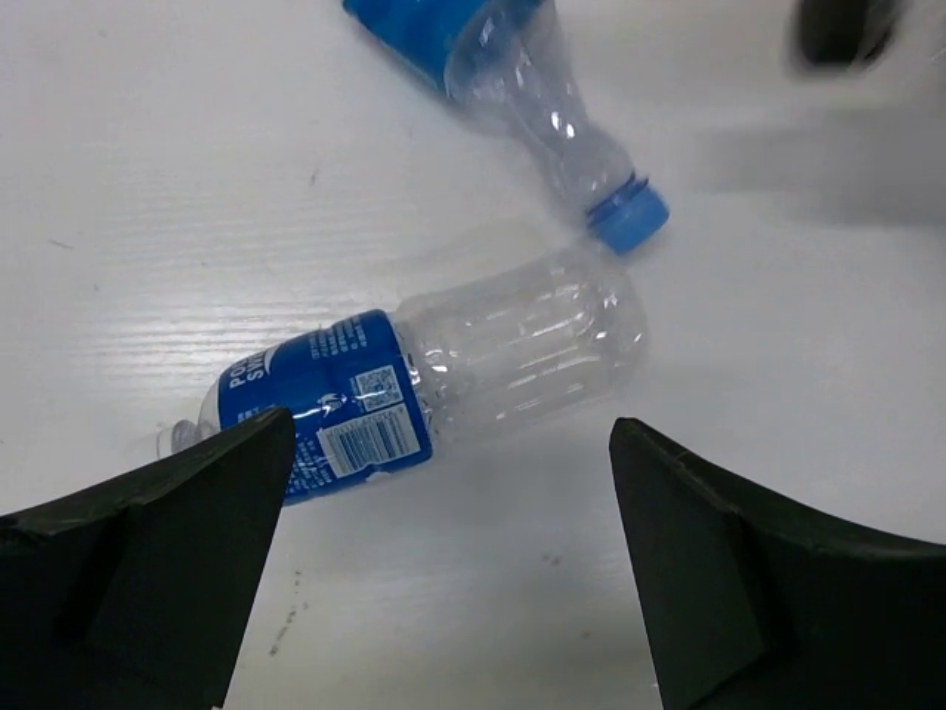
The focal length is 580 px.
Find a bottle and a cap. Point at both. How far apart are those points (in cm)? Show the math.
Bottle: at (470, 363), depth ≈ 27.3 cm
Cap: at (628, 218), depth ≈ 24.7 cm
Gap in the image plane ≈ 9.1 cm
Depth gap = 27.3 - 24.7 = 2.6 cm
Distance = √(gap in the image plane² + depth gap²) = √(9.1² + 2.6²) = 9.5 cm
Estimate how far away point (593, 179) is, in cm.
27.1
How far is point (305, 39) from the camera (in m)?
0.270
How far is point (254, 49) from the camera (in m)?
0.268
